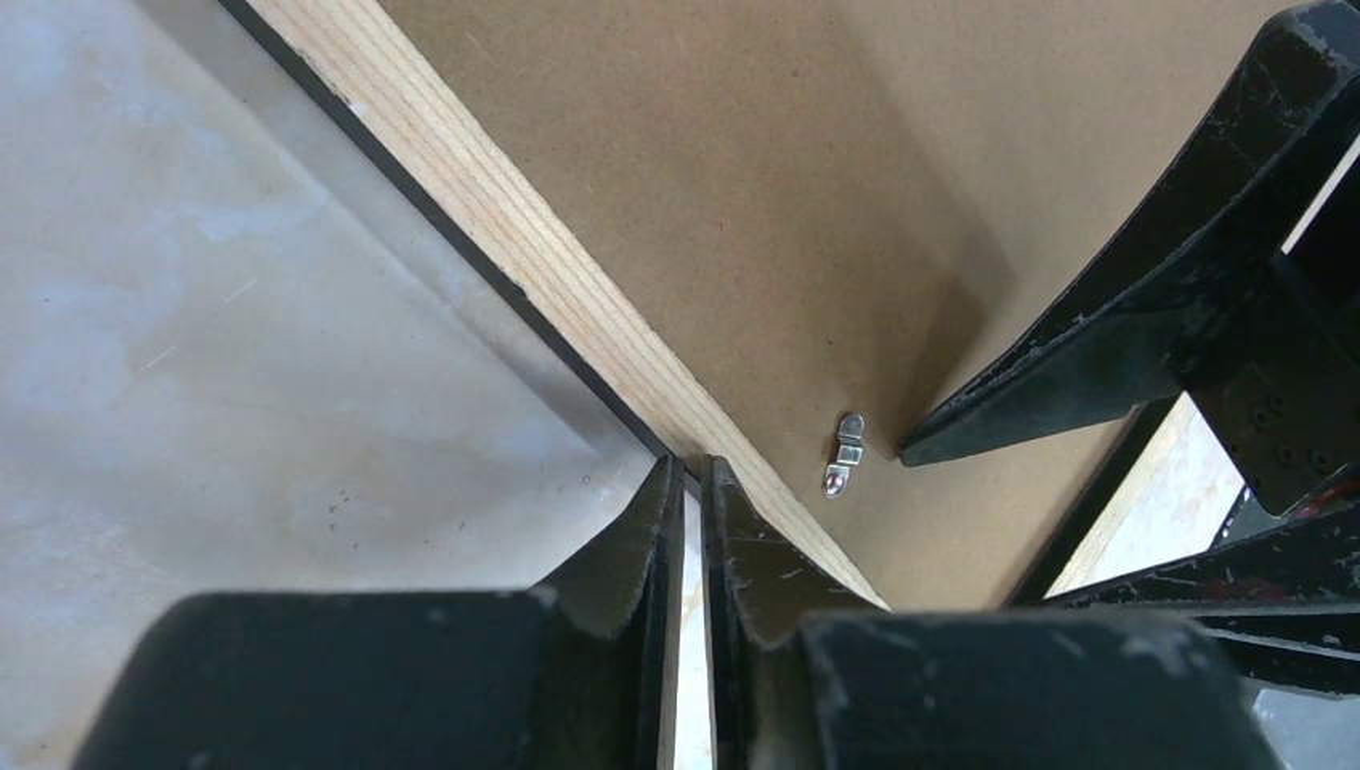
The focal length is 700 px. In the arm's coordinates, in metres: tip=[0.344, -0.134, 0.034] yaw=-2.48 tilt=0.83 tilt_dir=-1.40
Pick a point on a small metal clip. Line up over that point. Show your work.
Small metal clip: at (852, 424)
Going straight down, the gripper lands at: (691, 475)
Error right in the image: about 0.053 m
Error up in the image: about 0.003 m
Image right, in the arm's axes = (cos(yaw), sin(yaw)) = (cos(-2.48), sin(-2.48)) = (-0.789, -0.614)
Image up, in the arm's axes = (-sin(yaw), cos(yaw)) = (0.614, -0.789)
Move = error right * image right + error up * image up = 0.053 * (-0.789, -0.614) + 0.003 * (0.614, -0.789) = (-0.040, -0.035) m
New position = tip + move = (0.344, -0.134) + (-0.040, -0.035) = (0.304, -0.169) m
Distance to move = sqrt((-0.040)^2 + (-0.035)^2) = 0.053 m
Lined up before moving (within 0.02 m)? 0.053 >= 0.02, so no
